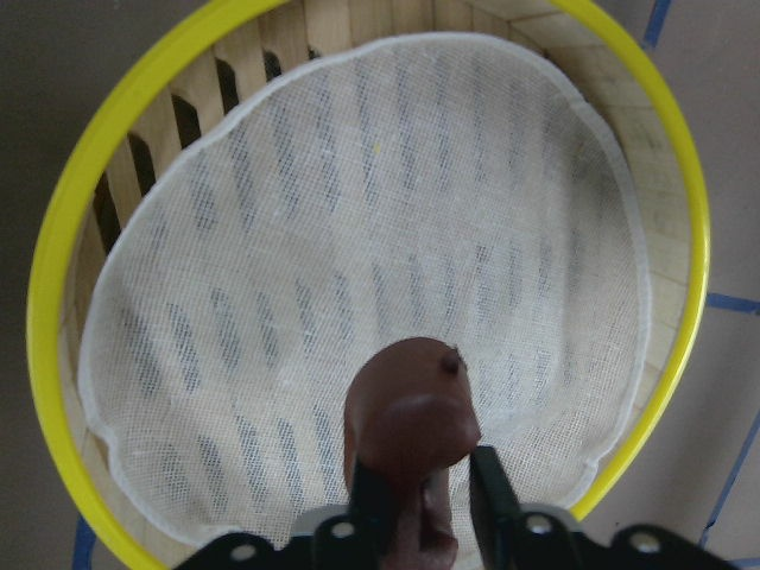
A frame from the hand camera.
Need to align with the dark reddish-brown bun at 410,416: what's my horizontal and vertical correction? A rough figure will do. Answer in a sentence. The lateral and vertical move bringing the gripper in line with the dark reddish-brown bun at 410,416 is 1 centimeter to the left and 3 centimeters up.
